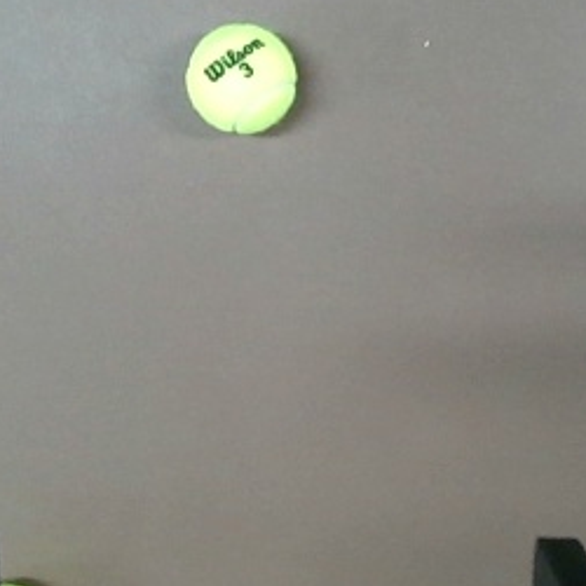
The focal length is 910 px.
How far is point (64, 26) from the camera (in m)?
0.61
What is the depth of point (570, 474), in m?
0.64
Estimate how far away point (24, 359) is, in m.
0.64
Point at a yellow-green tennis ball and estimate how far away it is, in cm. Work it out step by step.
Pixel: (240, 71)
Opposite edges: (186, 78), (296, 78)
Size in pixels = 296 - 186 = 110 px
True size ≈ 6.8 cm
Depth = focal length × true size / size in pixels = 910 × 6.8 / 110 = 56.3 cm
